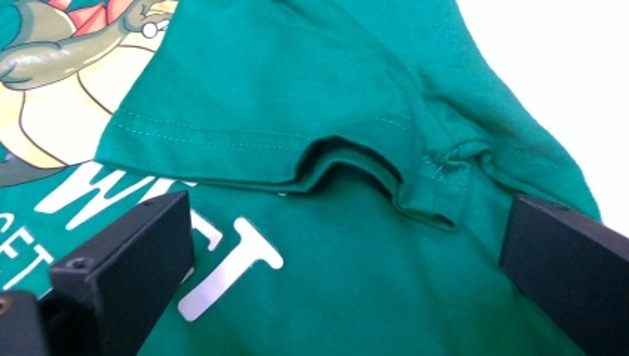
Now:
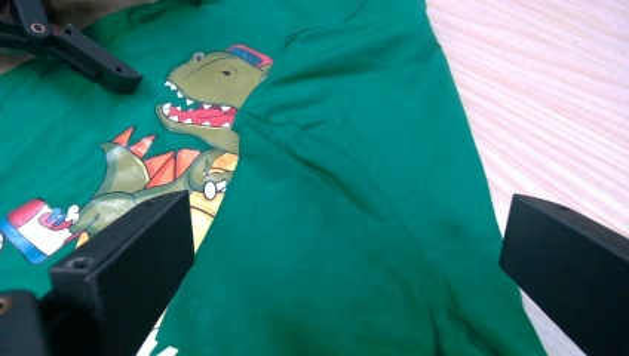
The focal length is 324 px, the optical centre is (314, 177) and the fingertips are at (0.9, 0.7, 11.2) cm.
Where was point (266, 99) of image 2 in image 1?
out of view
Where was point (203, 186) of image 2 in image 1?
[142, 27]
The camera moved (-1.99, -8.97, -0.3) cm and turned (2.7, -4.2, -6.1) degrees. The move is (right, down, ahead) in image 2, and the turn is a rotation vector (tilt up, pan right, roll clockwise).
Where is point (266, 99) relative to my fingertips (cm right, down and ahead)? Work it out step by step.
In image 1: out of view, so can't triangulate
Depth by eye ~ 19.3 cm
Right of the camera = (x - centre x) * depth / focal length = (266 - 314) * 19.3 / 324 = -2.9 cm
Down from the camera = (y - centre y) * depth / focal length = (99 - 177) * 19.3 / 324 = -4.6 cm
From the fingertips = (right, down, depth) - fingertips = (-2.9, -4.6, 19.3) - (0.9, 0.7, 11.2) = (-3.8, -5.3, 8.1) cm
If I closed now, would that point be between the fingertips? no
